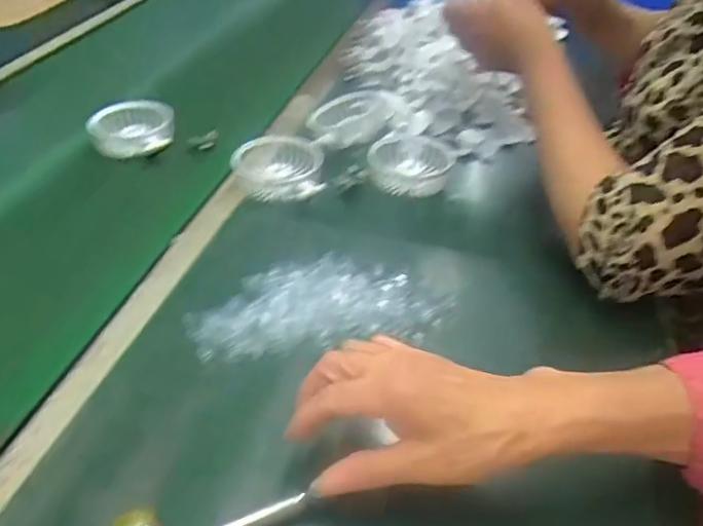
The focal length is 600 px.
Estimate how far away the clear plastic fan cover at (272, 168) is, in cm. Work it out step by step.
Edge pixels: (230, 163), (323, 163)
Real size ~ 9.8 cm
Size in the image = 323 - 230 = 93 px
Distance from the camera = focal length * real size / size in the image = 600 * 9.8 / 93 = 63.2 cm
